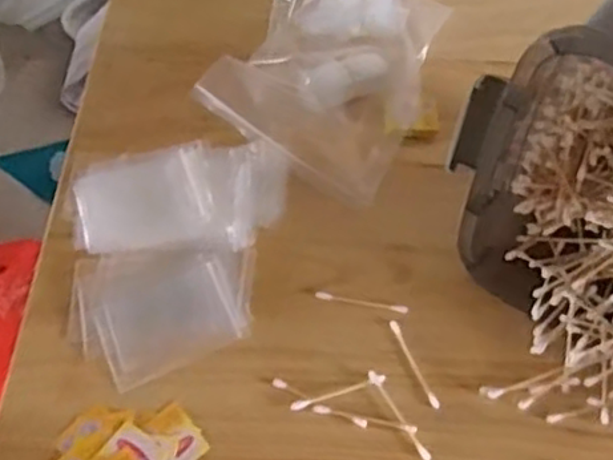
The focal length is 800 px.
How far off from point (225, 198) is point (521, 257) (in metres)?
0.24

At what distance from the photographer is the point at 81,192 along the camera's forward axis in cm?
65.8

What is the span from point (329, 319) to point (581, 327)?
0.620ft

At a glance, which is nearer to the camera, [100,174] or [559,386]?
[559,386]

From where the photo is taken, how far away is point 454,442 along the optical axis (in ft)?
1.88

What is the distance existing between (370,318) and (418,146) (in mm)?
173

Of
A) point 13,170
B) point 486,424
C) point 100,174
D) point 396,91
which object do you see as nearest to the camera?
point 486,424

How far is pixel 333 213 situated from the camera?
669 mm

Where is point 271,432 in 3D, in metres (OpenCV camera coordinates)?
(-0.023, 0.138, 0.576)

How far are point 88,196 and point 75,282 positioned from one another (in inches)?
2.88

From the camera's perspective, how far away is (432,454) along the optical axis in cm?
56.8

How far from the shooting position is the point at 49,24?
1504 mm

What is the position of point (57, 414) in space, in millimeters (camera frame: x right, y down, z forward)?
(-172, 125, 579)

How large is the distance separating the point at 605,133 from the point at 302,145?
0.25 m

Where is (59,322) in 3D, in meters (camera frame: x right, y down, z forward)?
(-0.184, 0.067, 0.615)

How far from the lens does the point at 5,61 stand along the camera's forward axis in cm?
145.8

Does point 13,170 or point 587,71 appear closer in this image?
point 587,71

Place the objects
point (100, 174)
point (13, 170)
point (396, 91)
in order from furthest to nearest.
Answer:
point (13, 170)
point (396, 91)
point (100, 174)

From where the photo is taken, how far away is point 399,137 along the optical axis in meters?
0.71

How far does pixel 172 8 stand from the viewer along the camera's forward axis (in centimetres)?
78.0

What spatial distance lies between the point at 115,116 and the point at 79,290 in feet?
0.59

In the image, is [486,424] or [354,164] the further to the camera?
[354,164]

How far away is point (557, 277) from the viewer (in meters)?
0.62
